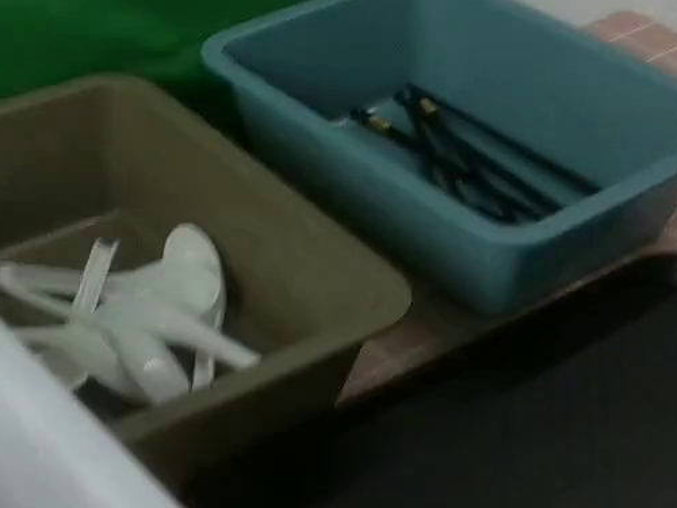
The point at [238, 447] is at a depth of 614 mm.
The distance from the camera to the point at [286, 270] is 709 mm.
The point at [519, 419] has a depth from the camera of 652 mm.
